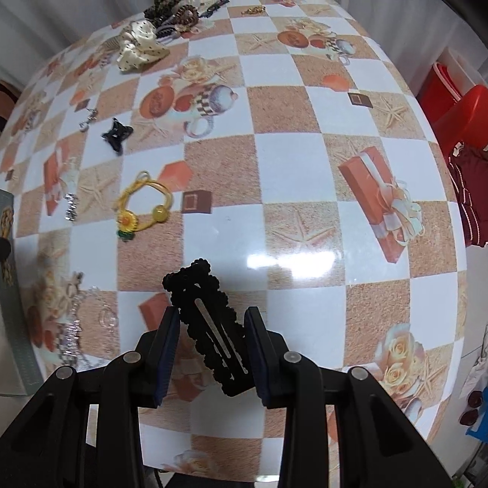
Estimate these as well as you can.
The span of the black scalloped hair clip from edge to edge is 1 inch.
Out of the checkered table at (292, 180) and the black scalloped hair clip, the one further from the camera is the checkered table.
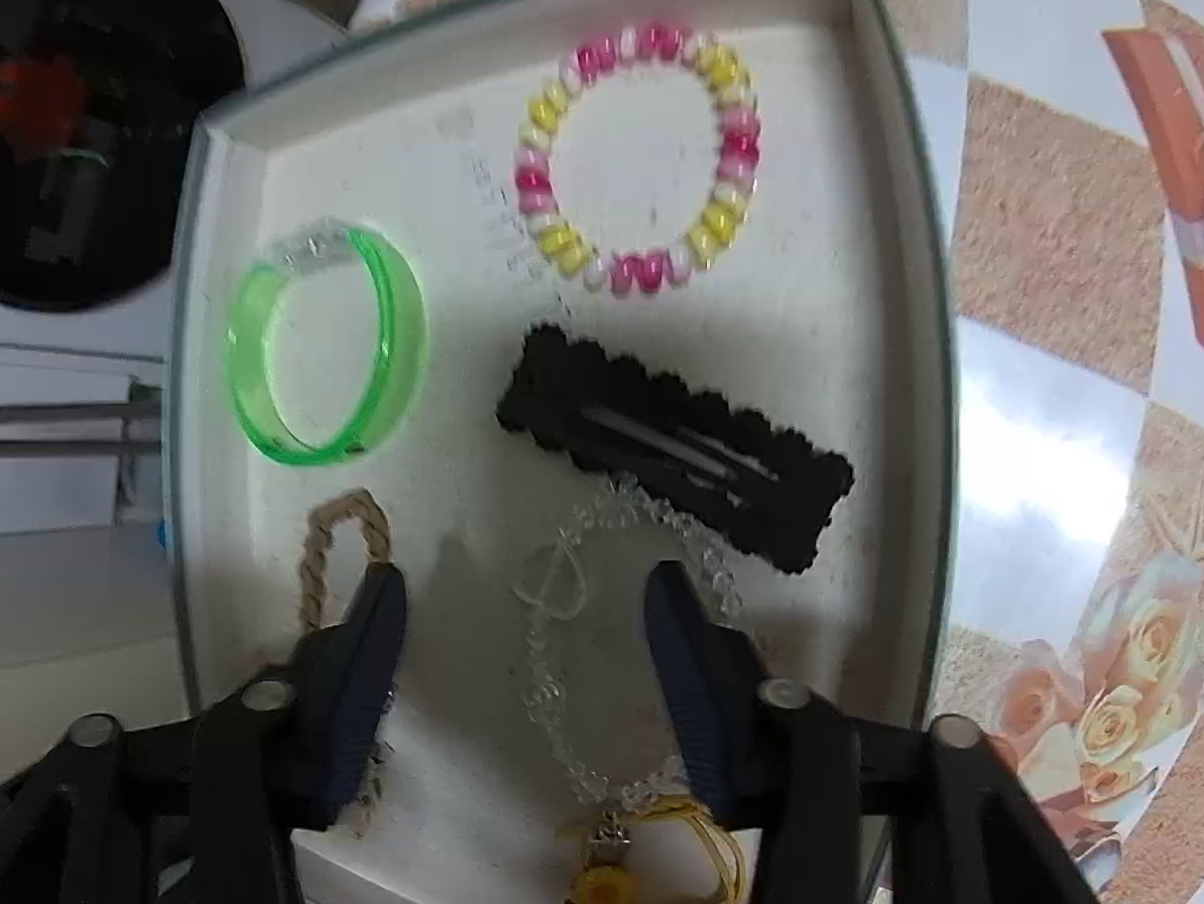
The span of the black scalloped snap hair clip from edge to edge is 1 inch.
